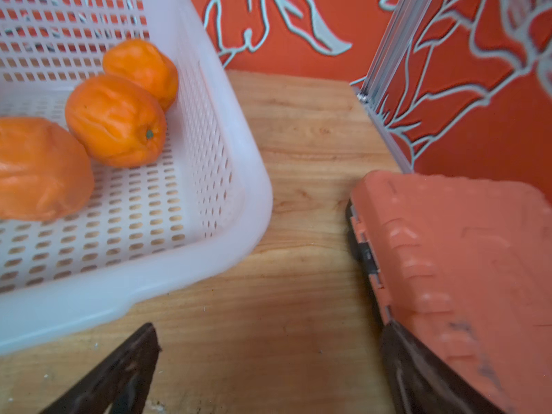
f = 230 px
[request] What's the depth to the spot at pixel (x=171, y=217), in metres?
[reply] Approx. 0.208 metres.
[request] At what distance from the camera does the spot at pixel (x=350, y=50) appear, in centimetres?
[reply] Approx. 45.9 centimetres.
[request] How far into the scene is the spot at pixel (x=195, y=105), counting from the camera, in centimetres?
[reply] Approx. 21.1 centimetres.
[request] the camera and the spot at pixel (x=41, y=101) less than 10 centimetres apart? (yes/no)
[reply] No.
